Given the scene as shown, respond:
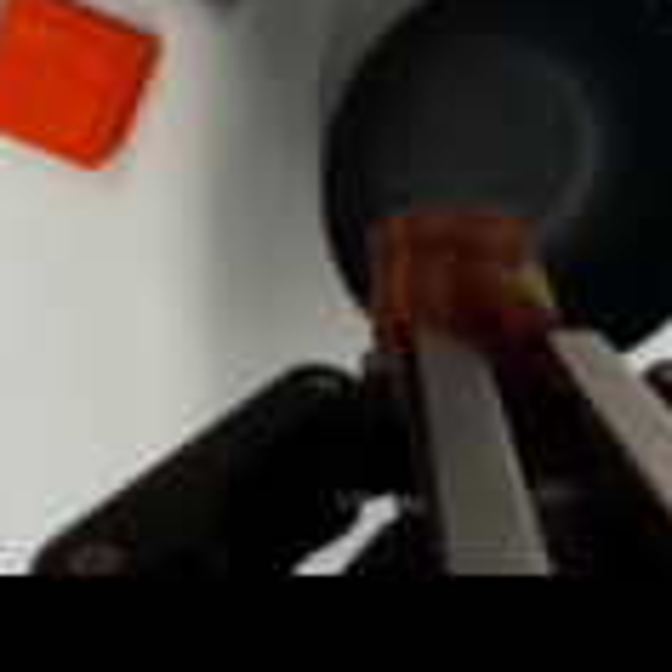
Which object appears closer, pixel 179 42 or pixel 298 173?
pixel 179 42

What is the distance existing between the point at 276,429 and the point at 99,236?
0.850 feet

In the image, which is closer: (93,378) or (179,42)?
(179,42)

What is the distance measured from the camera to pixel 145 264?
33.8cm

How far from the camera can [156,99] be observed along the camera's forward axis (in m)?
0.304

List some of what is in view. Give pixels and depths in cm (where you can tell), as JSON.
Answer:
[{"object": "red cube", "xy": [59, 76], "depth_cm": 25.1}, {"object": "black bowl", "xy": [538, 133], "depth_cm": 32.2}, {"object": "red ball", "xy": [452, 270]}]

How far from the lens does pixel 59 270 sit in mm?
336

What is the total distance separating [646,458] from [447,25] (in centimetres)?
24.6

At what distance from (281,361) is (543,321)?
25.4 cm

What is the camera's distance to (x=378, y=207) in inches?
12.61

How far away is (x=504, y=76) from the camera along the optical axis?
1.014 feet

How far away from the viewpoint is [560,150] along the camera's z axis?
326 millimetres

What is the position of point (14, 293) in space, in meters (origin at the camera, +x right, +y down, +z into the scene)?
(-0.159, -0.021, 0.339)

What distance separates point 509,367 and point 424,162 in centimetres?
22.2

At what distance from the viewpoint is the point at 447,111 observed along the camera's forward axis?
0.314 metres

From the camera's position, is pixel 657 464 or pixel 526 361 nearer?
pixel 657 464

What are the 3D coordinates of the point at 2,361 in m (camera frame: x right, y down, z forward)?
(-0.170, 0.013, 0.354)

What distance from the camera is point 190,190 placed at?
1.061 ft
